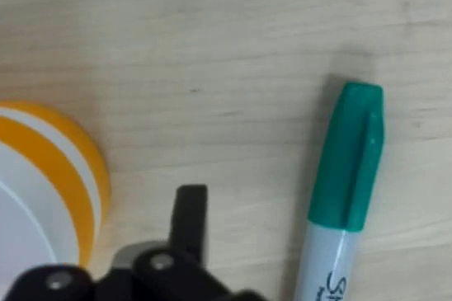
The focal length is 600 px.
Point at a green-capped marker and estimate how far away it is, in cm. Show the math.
Position in the image: (349, 161)
Endpoints: (310, 206), (365, 219)
Size in the image = √((365 − 310)² + (219 − 206)²) = 57 px
Real size ≈ 2.0 cm
Distance from the camera = focal length × real size ÷ size in the image = 600 × 2.0 ÷ 57 = 21.1 cm
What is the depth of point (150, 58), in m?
0.21
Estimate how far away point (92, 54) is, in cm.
21.3
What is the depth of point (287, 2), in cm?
21.1
